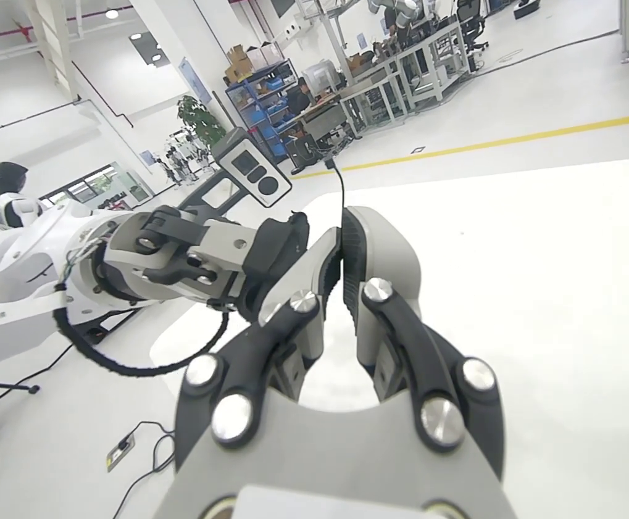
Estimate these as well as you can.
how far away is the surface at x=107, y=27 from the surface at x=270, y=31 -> 3.39 m.
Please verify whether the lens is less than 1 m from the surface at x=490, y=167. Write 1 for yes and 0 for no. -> 0
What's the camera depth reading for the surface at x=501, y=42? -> 4.05 m.
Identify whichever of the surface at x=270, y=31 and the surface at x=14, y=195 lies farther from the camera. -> The surface at x=270, y=31.
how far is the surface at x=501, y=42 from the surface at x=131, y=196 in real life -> 7.89 m.
